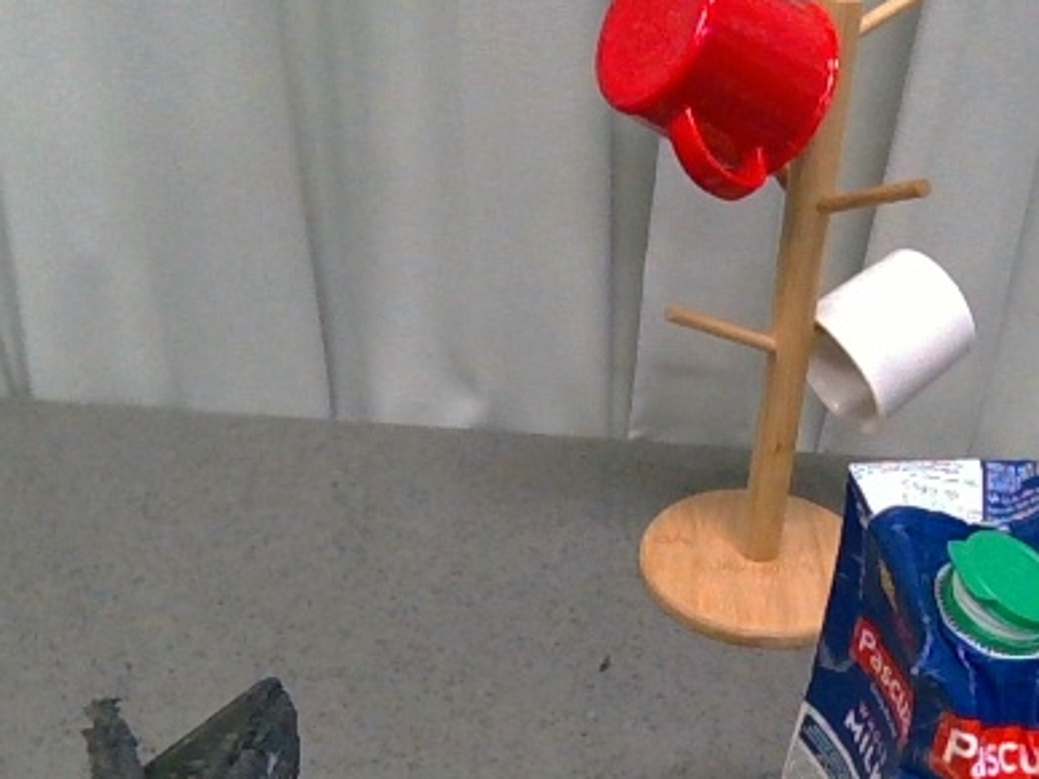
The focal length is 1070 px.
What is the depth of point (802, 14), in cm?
41.0
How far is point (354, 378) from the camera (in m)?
0.703
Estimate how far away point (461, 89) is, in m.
0.596
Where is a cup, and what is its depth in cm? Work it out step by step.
Pixel: (890, 327)
Endpoints: (814, 392), (950, 279)
Size in the image = √((950 - 814)² + (392 - 279)²) = 177 px
Real size ≈ 8.7 cm
Depth = focal length · real size / size in the image = 1070 · 8.7 / 177 = 52.6 cm
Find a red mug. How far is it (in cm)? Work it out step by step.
Pixel: (718, 60)
Endpoints: (607, 15), (815, 126)
Size in the image = √((815 - 607)² + (126 - 15)²) = 236 px
Real size ≈ 9.2 cm
Depth = focal length · real size / size in the image = 1070 · 9.2 / 236 = 41.7 cm
